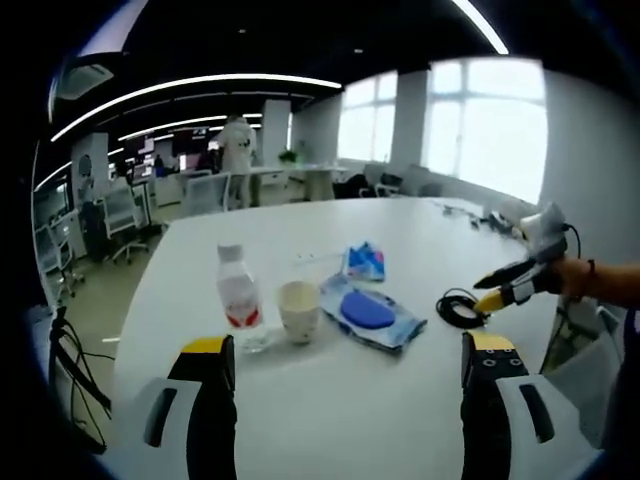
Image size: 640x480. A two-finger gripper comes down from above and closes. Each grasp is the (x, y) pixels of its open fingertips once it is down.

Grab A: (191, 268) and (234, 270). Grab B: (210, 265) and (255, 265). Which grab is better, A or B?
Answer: B

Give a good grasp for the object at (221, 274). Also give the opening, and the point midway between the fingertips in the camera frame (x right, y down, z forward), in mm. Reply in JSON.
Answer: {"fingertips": [[208, 278], [259, 256]], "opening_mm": 74, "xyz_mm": [-126, 24, 230]}

